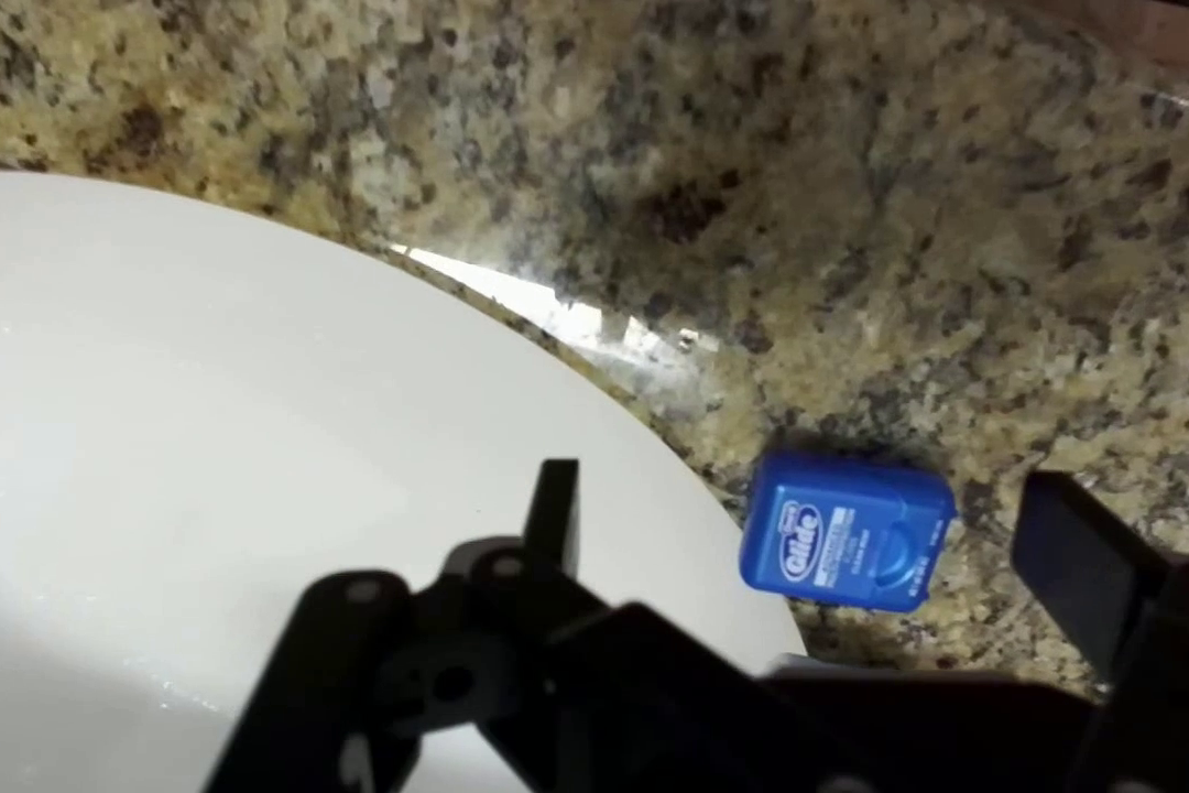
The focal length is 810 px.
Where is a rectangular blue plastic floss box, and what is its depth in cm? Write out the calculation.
Position in the image: (850, 519)
Edges: (748, 516), (941, 547)
Size in pixels = √((941 - 748)² + (547 - 516)²) = 195 px
Actual size ≈ 5.1 cm
Depth = focal length · actual size / size in pixels = 810 · 5.1 / 195 = 21.2 cm
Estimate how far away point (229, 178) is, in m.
0.20
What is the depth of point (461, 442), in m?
0.23
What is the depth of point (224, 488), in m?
0.24
